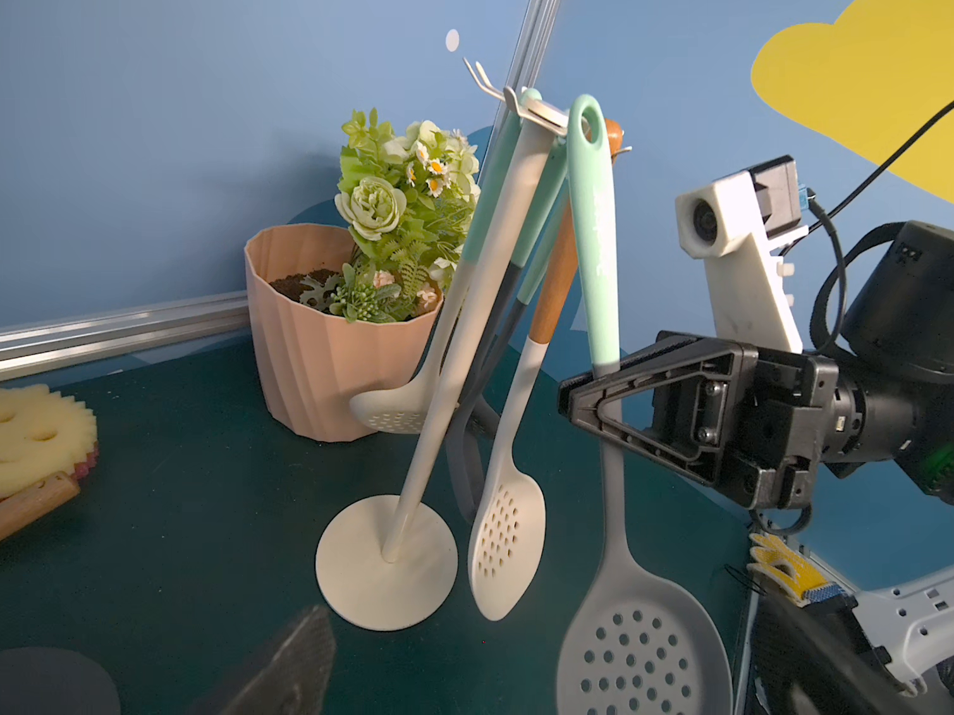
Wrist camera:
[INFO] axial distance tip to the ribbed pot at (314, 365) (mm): 313
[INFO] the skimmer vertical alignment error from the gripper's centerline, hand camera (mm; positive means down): 152
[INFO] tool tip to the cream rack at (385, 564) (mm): 380
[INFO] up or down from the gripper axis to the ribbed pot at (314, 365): down
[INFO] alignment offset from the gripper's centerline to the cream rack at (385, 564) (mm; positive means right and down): [-151, 262]
